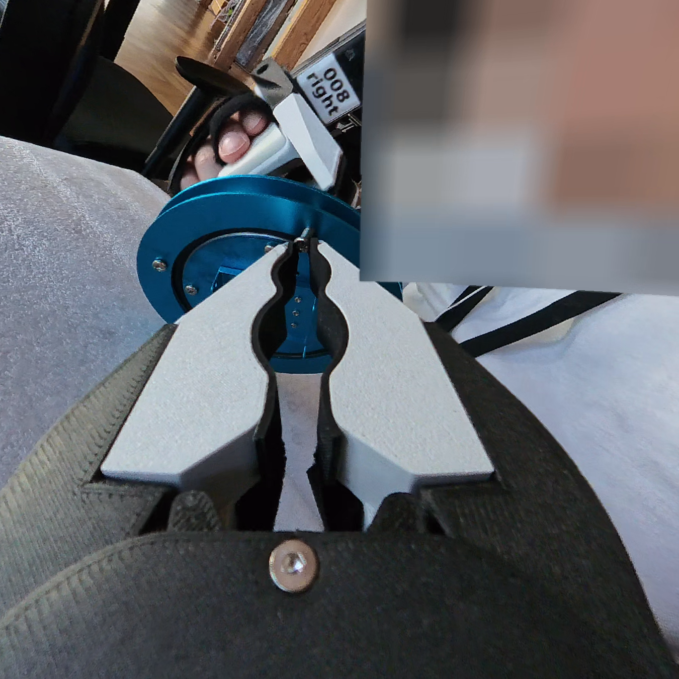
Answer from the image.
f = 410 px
Question: Tell me the distance from the viewpoint to the blue metal disc assembly at (231, 218). In millimeters, please.
Answer: 146 mm

Question: Tell me the distance from the camera to the point at (488, 643). In millimeters, please.
Answer: 50 mm

Question: Is it the case that the point at (294, 43) is closer to the camera than the point at (23, 154)? Reply YES or NO.
Answer: NO

Question: Between the point at (72, 462) and the point at (225, 188), which is at greater depth?
Answer: The point at (225, 188)

Question: From the camera's point of view, which is nearer: the point at (290, 432) or the point at (554, 317)?
Answer: The point at (290, 432)

Question: In the actual world, the blue metal disc assembly at (231, 218) is how far from the point at (72, 462) in millimeters?
Answer: 103 mm

Question: Not the pixel distance, the real one: how far is the point at (488, 643) from the point at (294, 43) in millimeters?
Answer: 3669 mm

